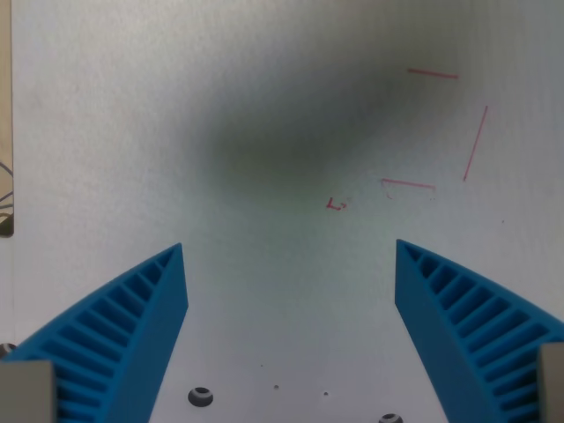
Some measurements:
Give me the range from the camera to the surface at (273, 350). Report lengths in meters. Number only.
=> 0.335
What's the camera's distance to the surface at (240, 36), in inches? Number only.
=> 10.8
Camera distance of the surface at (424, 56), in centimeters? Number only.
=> 27.6
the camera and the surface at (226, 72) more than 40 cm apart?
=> No.
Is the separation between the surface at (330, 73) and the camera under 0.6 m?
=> Yes.
